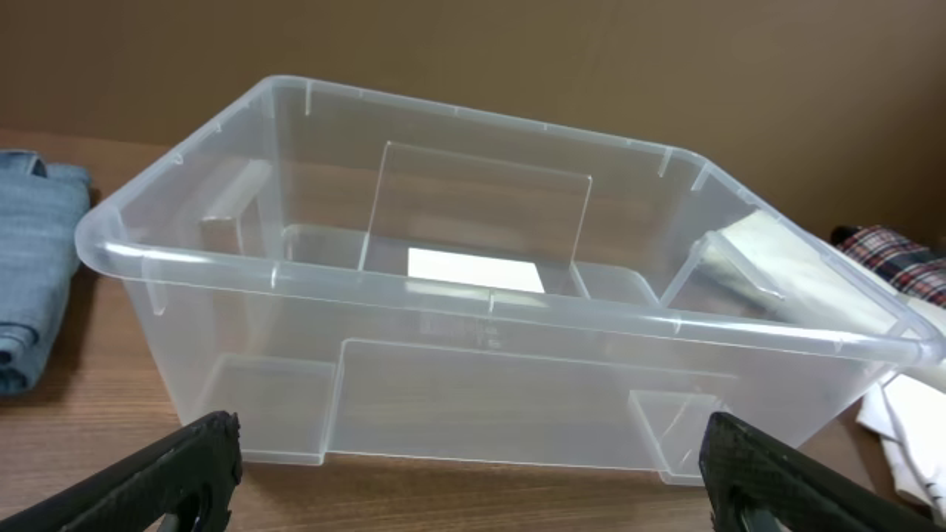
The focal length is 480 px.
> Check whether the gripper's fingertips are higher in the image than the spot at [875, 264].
no
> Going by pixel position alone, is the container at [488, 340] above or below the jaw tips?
above
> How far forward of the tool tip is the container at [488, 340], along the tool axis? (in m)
0.099m
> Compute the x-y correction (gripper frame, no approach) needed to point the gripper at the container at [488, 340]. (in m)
right: 0.006m; down: 0.046m
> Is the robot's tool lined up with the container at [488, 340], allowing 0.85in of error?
no
